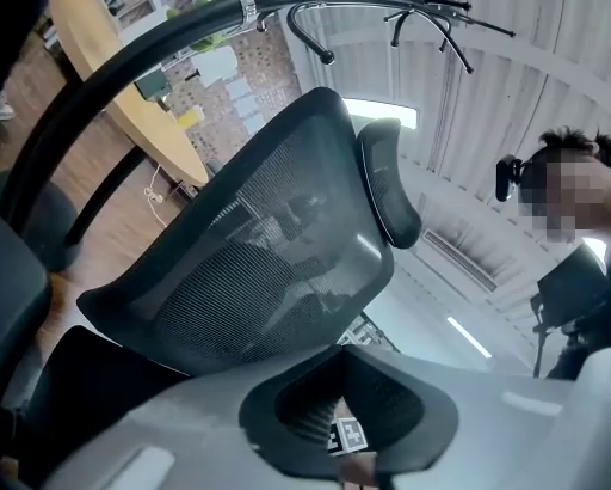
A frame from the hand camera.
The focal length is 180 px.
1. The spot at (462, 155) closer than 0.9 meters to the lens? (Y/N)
N
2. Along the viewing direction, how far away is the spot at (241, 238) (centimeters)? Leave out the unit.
24.4
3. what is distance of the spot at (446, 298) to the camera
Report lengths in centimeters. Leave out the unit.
265.1
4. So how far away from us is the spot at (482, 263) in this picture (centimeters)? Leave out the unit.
185.4
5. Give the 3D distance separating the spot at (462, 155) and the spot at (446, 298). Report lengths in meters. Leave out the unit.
2.548
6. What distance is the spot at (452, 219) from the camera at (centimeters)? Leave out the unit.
201.7
